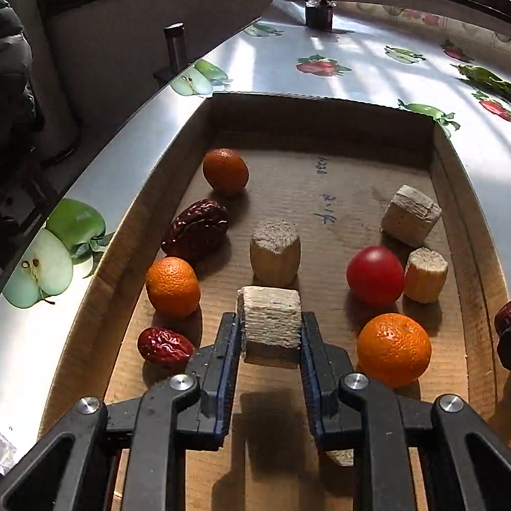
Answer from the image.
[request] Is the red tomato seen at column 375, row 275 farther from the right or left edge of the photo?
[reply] Left
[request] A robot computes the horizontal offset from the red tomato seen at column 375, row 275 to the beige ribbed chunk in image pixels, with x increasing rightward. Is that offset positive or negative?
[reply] Negative
